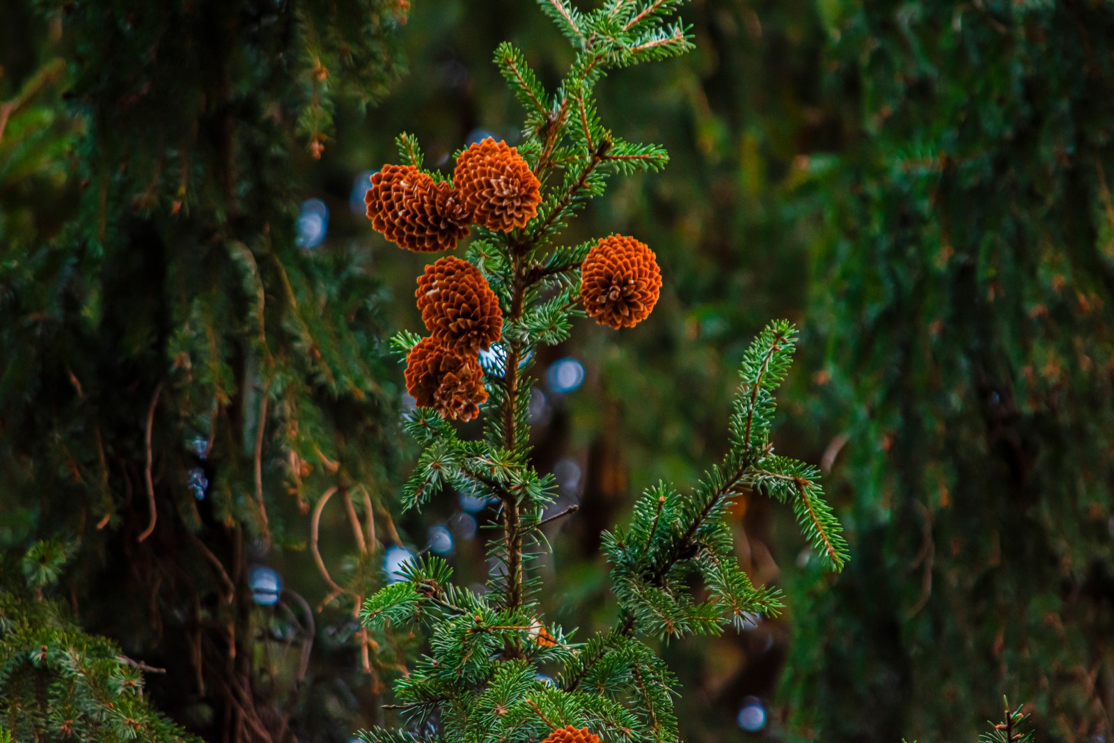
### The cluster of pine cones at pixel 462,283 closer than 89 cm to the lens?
no

